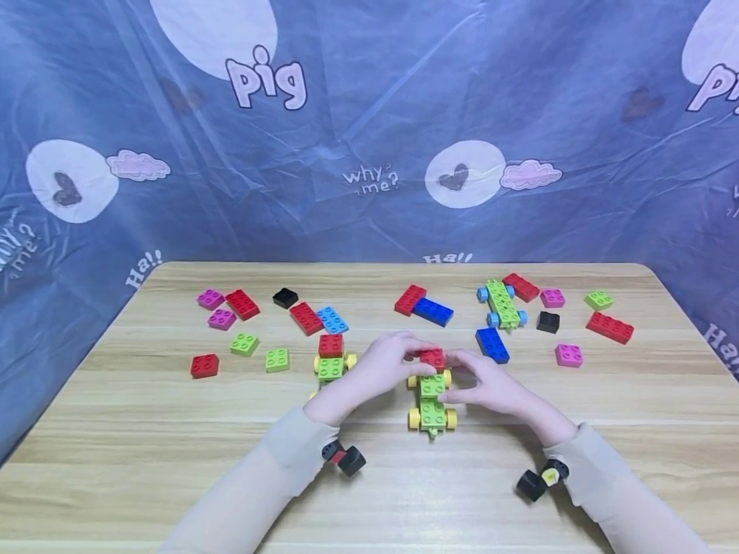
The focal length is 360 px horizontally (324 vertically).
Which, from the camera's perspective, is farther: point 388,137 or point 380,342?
point 388,137

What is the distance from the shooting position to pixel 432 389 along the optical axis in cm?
46.0

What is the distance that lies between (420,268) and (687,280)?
18.87 inches

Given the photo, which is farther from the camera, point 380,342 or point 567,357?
point 567,357

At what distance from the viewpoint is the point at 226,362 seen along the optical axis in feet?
1.88

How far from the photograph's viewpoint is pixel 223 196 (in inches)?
24.30

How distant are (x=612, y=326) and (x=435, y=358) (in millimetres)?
321

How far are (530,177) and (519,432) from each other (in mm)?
421

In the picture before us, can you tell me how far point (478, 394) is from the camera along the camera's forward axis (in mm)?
430

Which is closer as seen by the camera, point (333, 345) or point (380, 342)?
point (380, 342)

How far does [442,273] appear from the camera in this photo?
69.4cm

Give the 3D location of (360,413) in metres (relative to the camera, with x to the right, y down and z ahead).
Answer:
(-0.013, 0.216, 0.510)

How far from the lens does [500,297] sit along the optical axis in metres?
0.61

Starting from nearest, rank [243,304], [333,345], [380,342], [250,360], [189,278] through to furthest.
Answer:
1. [380,342]
2. [333,345]
3. [250,360]
4. [243,304]
5. [189,278]

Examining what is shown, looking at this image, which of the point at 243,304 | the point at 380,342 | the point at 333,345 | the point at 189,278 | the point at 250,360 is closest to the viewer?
the point at 380,342

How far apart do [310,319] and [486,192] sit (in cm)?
37.6

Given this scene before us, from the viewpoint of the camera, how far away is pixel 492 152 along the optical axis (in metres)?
0.52

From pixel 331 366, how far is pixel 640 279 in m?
0.60

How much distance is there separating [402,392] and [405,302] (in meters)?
0.17

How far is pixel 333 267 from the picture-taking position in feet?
2.37

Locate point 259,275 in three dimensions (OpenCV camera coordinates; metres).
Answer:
(-0.213, -0.004, 0.713)

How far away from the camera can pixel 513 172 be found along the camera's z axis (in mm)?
549

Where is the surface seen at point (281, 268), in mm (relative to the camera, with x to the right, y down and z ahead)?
(-176, -18, 732)
